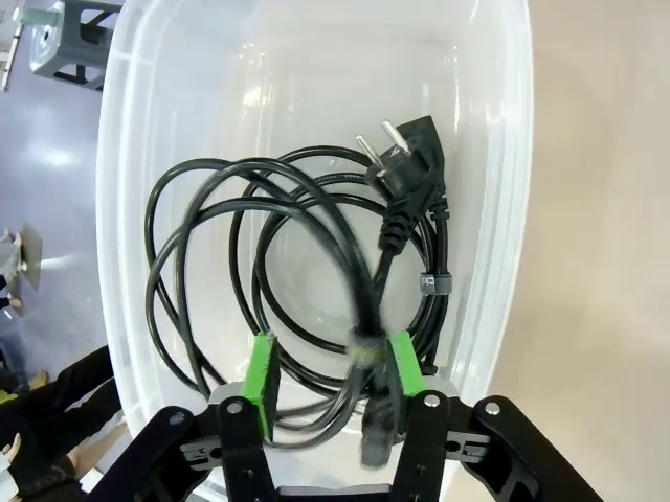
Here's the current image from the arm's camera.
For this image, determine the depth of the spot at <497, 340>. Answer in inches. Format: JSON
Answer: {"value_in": 5.7}
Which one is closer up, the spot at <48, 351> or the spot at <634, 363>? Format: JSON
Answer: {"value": "spot at <634, 363>"}
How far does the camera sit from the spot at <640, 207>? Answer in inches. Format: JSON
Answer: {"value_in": 7.8}
